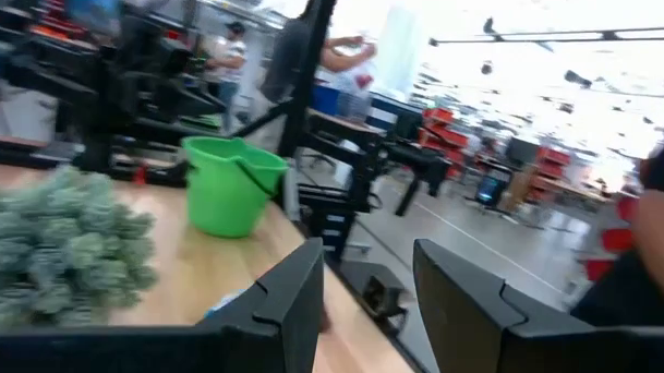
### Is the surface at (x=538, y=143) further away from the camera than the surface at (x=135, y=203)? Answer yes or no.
yes

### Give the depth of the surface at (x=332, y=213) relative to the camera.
916 millimeters

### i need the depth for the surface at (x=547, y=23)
4110 millimeters

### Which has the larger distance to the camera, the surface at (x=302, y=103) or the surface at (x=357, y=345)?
the surface at (x=302, y=103)

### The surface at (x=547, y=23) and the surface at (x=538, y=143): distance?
1405 millimeters

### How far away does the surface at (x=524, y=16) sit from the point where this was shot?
4260 millimeters

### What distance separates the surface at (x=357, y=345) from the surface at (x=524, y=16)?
5037 millimeters

